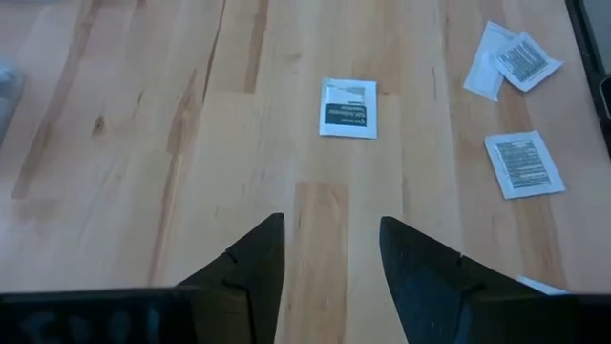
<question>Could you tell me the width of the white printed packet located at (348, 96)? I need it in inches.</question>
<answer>Approximately 1.9in</answer>
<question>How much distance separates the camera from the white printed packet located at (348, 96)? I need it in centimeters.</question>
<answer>Approximately 27.7cm</answer>
